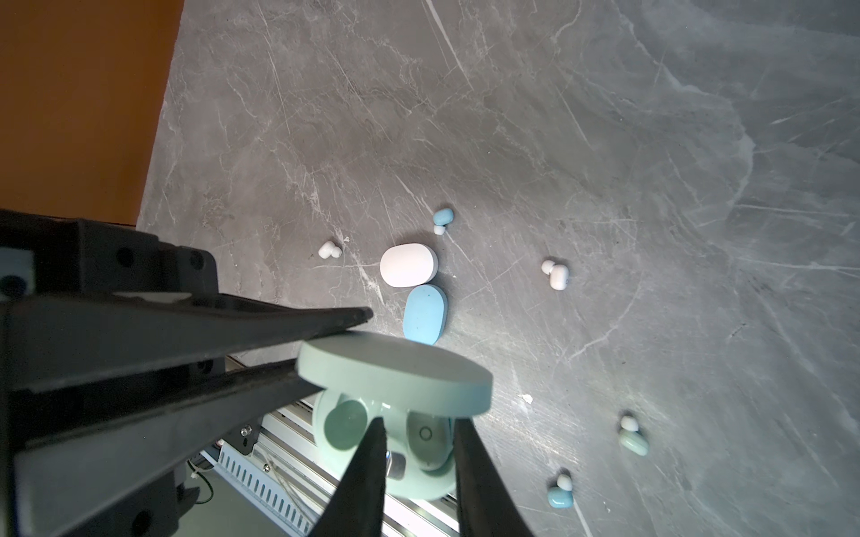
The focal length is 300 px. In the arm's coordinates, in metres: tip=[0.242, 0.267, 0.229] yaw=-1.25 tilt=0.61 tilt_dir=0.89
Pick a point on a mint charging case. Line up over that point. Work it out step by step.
Mint charging case: pixel (419, 486)
Where the gripper would land: (428, 425)
Gap right in the image ≈ -0.004 m
Gap up in the image ≈ -0.021 m
Image right, in the arm's axes = (cos(yaw), sin(yaw)) = (cos(-1.25), sin(-1.25)) = (0.315, -0.949)
Image up, in the arm's axes = (-sin(yaw), cos(yaw)) = (0.949, 0.315)
Move = gap right × image right + gap up × image up = -0.004 × (0.315, -0.949) + (-0.021) × (0.949, 0.315) = (-0.021, -0.003) m
Target = tip + move = (0.242, 0.267) + (-0.021, -0.003) = (0.221, 0.264) m
Distance to move = √((-0.021)² + (-0.003)²) = 0.021 m
Already lined up (within 0.02 m)? 0.021 ≥ 0.02, so no
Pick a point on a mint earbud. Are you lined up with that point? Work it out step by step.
Mint earbud: pixel (634, 442)
Where the gripper would land: (428, 425)
Gap right in the image ≈ 0.109 m
Gap up in the image ≈ -0.080 m
Image right, in the arm's axes = (cos(yaw), sin(yaw)) = (cos(-1.25), sin(-1.25)) = (0.315, -0.949)
Image up, in the arm's axes = (-sin(yaw), cos(yaw)) = (0.949, 0.315)
Move = gap right × image right + gap up × image up = 0.109 × (0.315, -0.949) + (-0.080) × (0.949, 0.315) = (-0.042, -0.129) m
Target = tip + move = (0.242, 0.267) + (-0.042, -0.129) = (0.200, 0.138) m
Distance to move = √((-0.042)² + (-0.129)²) = 0.136 m
Lined up (within 0.02 m)? 0.136 ≥ 0.02, so no
